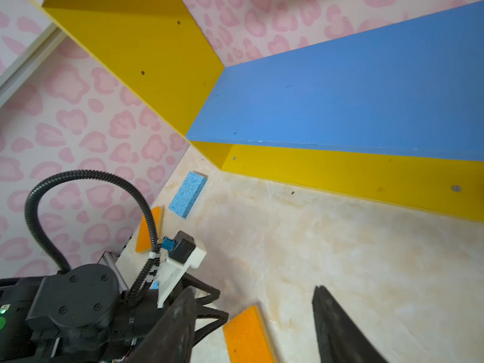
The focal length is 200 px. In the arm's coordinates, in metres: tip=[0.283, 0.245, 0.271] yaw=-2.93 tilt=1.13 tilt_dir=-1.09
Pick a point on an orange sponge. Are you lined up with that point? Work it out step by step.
Orange sponge: at (243, 330)
Spot straight below the gripper: (319, 312)
Error right in the picture ≈ -0.155 m
Error up in the picture ≈ -0.013 m
Picture right, in the arm's axes = (cos(yaw), sin(yaw)) = (cos(-2.93), sin(-2.93)) = (-0.978, -0.210)
Picture up, in the arm's axes = (-sin(yaw), cos(yaw)) = (0.210, -0.978)
Move = error right × picture right + error up × picture up = -0.155 × (-0.978, -0.210) + (-0.013) × (0.210, -0.978) = (0.149, 0.045) m
Target = tip + move = (0.283, 0.245) + (0.149, 0.045) = (0.432, 0.290) m
Length of the move = √(0.149² + 0.045²) = 0.156 m
Lined up (within 0.02 m)? 0.156 ≥ 0.02, so no
